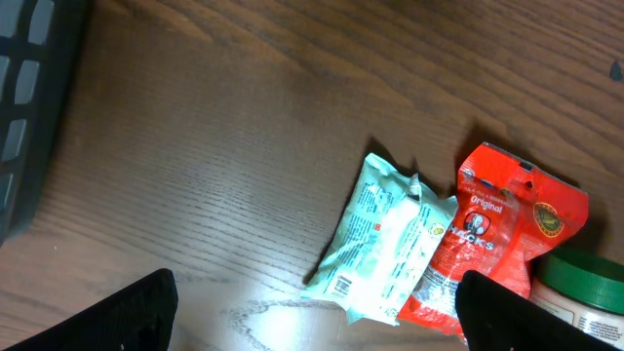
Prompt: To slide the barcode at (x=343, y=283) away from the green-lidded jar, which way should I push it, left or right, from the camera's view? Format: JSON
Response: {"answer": "left"}

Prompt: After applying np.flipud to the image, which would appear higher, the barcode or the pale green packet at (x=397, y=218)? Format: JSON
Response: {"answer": "the barcode"}

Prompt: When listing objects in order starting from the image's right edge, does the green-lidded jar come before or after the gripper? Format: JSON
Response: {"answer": "before"}

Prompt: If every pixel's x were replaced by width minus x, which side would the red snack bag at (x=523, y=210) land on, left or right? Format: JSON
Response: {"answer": "left"}

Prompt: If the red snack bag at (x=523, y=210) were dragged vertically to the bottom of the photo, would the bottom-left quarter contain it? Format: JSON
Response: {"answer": "no"}

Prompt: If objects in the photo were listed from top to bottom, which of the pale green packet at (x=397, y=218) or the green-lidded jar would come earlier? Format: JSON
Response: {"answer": "the pale green packet"}

